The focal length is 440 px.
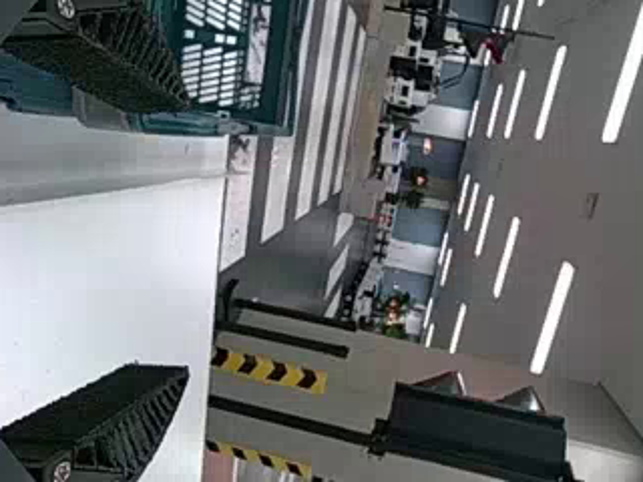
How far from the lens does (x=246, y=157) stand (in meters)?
2.799

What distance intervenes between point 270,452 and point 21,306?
2695mm

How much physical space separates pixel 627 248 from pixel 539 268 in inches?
73.23

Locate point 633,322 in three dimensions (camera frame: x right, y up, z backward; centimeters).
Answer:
(210.4, -54.9, -277.3)

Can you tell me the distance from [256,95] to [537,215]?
560.0 centimetres

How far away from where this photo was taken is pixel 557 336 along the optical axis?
3.921 metres

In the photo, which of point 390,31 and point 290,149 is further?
point 390,31

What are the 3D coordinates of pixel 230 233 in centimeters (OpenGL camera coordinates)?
(-57.4, 4.6, -282.3)

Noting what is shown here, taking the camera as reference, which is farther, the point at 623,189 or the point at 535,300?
the point at 535,300

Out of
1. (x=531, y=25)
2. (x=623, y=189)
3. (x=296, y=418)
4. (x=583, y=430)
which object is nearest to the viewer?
(x=296, y=418)

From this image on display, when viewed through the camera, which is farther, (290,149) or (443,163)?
(443,163)

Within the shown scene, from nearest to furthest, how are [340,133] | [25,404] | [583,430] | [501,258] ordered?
[25,404], [583,430], [340,133], [501,258]

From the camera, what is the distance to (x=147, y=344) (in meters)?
0.634

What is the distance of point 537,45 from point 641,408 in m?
6.687

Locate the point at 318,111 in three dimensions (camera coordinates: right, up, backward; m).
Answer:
(-0.022, 1.300, -4.368)

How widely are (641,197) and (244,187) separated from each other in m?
2.822

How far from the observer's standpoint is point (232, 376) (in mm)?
2749

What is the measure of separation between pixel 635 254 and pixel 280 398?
2.630 metres

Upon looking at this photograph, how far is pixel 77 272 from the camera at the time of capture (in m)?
0.476

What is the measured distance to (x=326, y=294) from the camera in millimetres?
7530

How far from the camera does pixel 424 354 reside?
123.62 inches

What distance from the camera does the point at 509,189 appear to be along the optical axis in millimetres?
7131

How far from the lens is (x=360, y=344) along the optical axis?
315.2 centimetres
